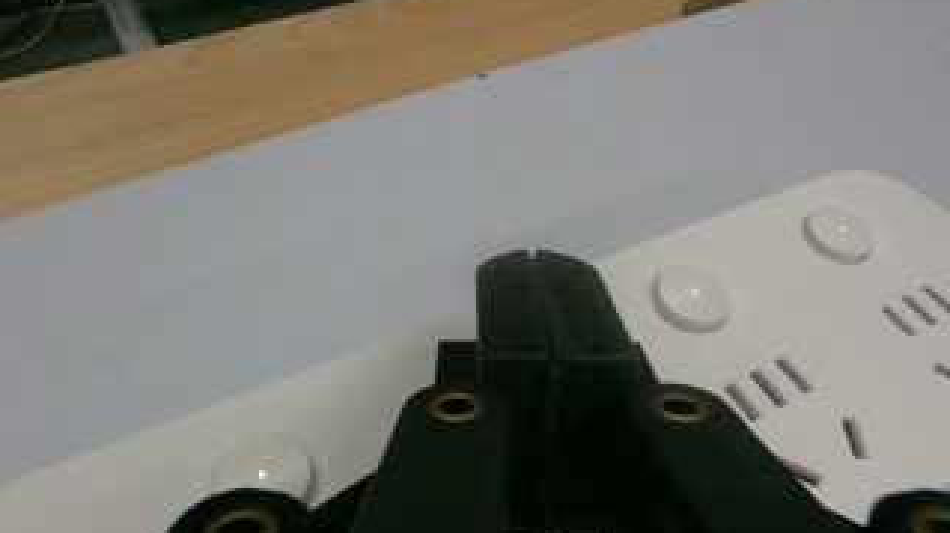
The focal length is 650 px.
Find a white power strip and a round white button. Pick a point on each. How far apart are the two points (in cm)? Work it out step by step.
White power strip: at (826, 305), depth ≈ 13.0 cm
Round white button: at (838, 233), depth ≈ 14.0 cm
Offset across the image ≈ 1.8 cm
Depth offset = 14.0 − 13.0 = 1.0 cm
Distance = √(offset across the image² + depth offset²) = √(1.8² + 1.0²) = 2.1 cm
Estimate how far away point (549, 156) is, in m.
0.200
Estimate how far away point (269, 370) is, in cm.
14.8
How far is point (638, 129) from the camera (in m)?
0.212
